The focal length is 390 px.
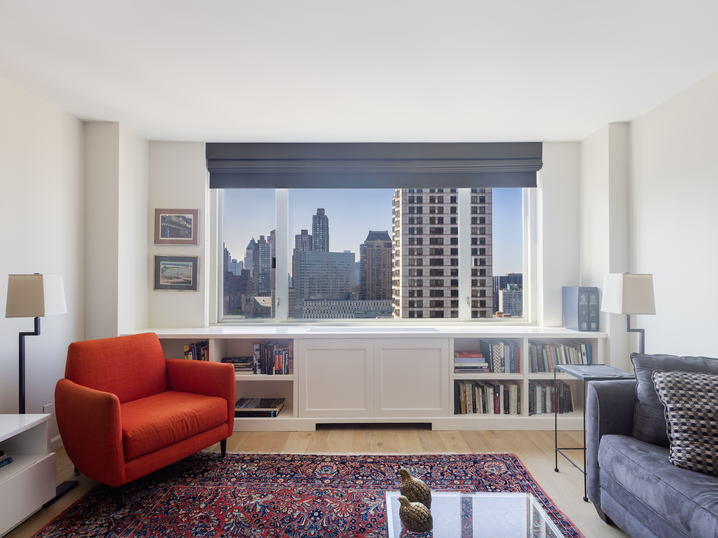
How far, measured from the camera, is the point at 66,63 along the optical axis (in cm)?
229

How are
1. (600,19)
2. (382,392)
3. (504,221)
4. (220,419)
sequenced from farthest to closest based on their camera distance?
(504,221), (382,392), (220,419), (600,19)

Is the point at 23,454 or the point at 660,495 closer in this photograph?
the point at 660,495

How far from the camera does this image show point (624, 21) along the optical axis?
1835mm

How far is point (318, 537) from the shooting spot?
189 cm

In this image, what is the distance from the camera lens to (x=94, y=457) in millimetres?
2062

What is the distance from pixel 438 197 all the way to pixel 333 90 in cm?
167

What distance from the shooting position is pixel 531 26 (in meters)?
1.89

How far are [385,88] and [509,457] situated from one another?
2625 mm

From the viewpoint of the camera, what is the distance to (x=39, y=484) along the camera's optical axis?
6.81ft

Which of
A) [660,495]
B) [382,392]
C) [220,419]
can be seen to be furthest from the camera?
[382,392]

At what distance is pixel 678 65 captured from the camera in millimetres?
2220

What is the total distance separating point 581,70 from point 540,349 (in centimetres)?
213

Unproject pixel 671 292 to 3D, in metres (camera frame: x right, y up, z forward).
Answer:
(2.14, -0.16, 2.60)

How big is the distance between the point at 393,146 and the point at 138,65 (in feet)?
6.73

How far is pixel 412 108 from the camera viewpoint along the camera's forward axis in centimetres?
282

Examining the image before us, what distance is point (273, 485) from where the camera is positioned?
2348 millimetres

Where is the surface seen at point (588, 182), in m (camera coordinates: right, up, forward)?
(2.05, 0.77, 3.41)

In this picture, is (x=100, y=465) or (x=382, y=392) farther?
(x=382, y=392)

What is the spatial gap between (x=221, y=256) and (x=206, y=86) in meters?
1.71

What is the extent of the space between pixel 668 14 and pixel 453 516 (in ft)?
8.05

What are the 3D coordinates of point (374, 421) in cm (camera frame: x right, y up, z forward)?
(13, -124, 316)

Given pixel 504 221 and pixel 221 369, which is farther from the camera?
pixel 504 221
